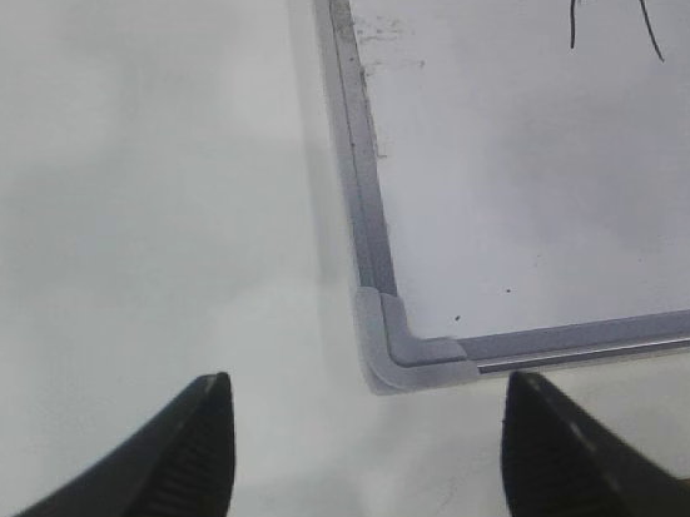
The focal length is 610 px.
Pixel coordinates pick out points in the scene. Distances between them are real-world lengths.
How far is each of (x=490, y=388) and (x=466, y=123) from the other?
13.2cm

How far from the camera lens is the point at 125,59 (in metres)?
0.324

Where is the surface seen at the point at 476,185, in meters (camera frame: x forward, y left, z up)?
(0.302, -0.065, 0.036)

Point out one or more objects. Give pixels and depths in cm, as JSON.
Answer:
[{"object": "board", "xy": [422, 354], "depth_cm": 27.2}]

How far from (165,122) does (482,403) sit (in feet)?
0.676

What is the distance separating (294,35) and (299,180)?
8.5cm

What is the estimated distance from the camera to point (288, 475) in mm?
265

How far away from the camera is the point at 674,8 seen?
0.337 metres

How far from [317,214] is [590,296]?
5.29 inches

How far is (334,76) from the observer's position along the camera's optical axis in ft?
1.050

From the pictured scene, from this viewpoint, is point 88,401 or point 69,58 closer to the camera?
point 88,401

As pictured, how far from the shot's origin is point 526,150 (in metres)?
0.308

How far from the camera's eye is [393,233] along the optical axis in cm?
29.4

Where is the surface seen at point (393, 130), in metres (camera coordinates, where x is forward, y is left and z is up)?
(0.310, -0.025, 0.064)

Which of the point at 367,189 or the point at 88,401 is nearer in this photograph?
the point at 88,401

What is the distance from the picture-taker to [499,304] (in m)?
0.283

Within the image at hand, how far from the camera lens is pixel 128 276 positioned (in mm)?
289

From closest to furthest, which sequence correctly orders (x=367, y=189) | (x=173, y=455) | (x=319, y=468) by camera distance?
(x=173, y=455)
(x=319, y=468)
(x=367, y=189)
